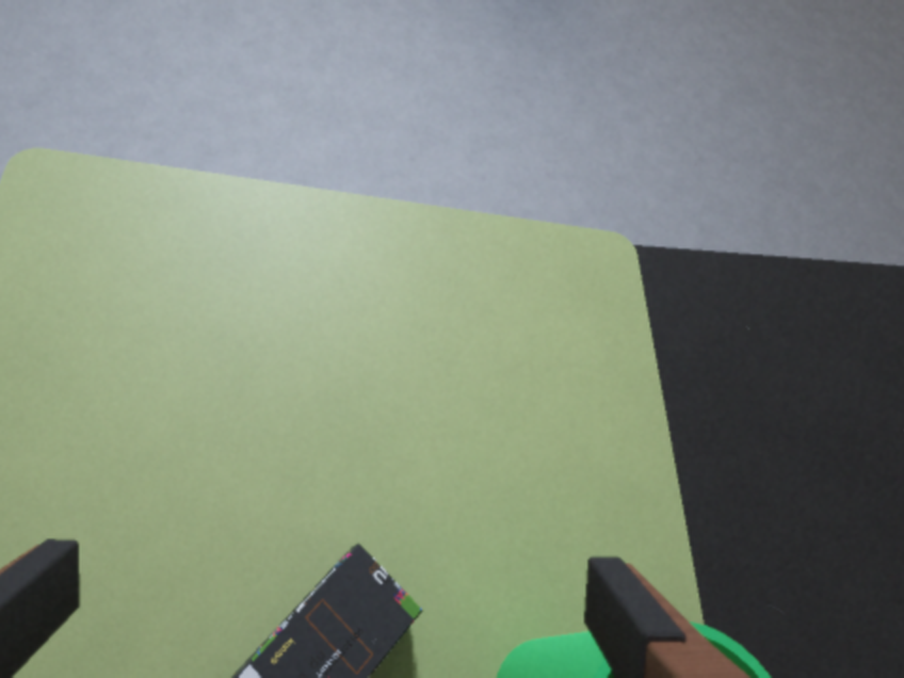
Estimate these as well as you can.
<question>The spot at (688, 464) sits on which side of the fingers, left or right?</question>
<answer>Pretty sure it's right.</answer>
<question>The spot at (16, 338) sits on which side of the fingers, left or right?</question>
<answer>Pretty sure it's left.</answer>
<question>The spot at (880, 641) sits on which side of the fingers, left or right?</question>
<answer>Pretty sure it's right.</answer>
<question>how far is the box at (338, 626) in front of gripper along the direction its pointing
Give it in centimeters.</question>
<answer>The box at (338, 626) is 8.0 centimeters ahead.</answer>
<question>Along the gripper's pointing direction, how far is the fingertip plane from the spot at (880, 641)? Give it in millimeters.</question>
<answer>144 millimeters along the approach axis.</answer>
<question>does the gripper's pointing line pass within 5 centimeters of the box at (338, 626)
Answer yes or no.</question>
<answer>No.</answer>
